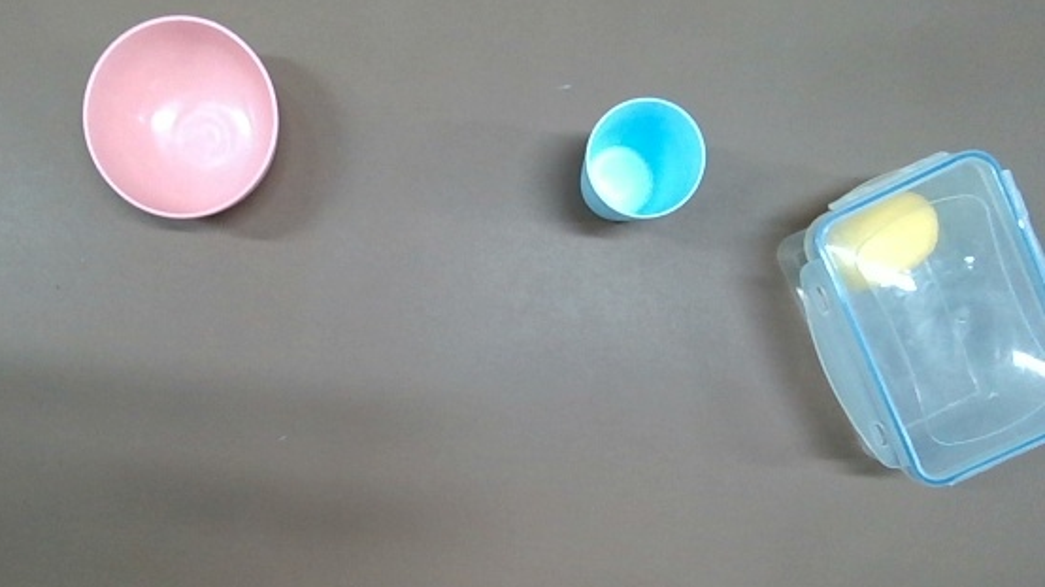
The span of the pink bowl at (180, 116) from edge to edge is 13.3 cm.
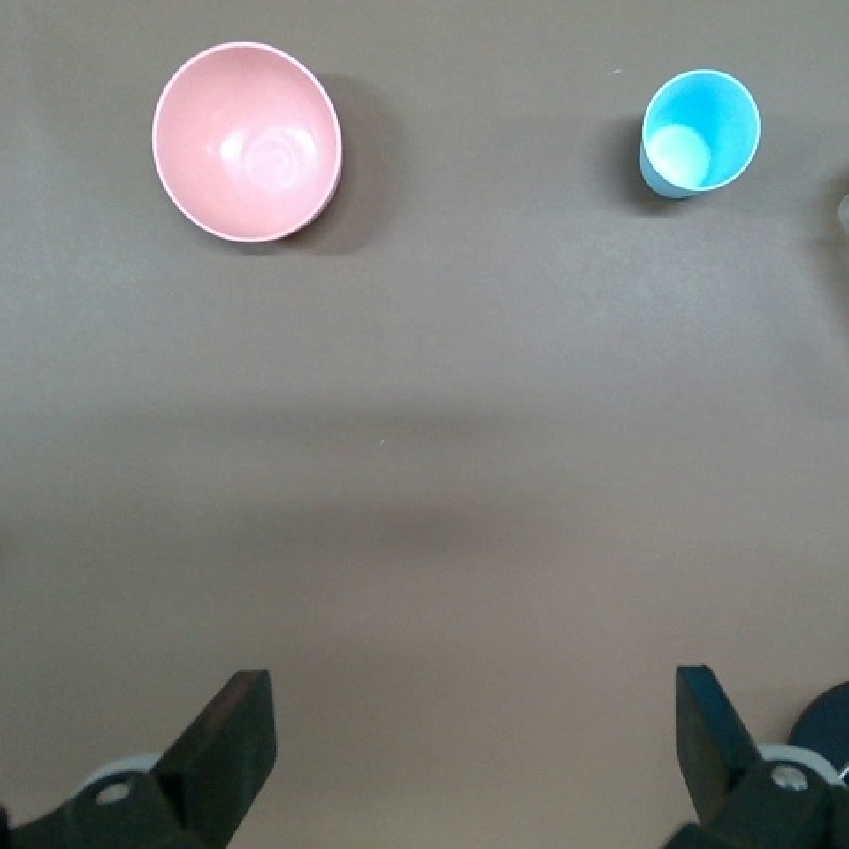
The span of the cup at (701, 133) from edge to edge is 8.5 cm.
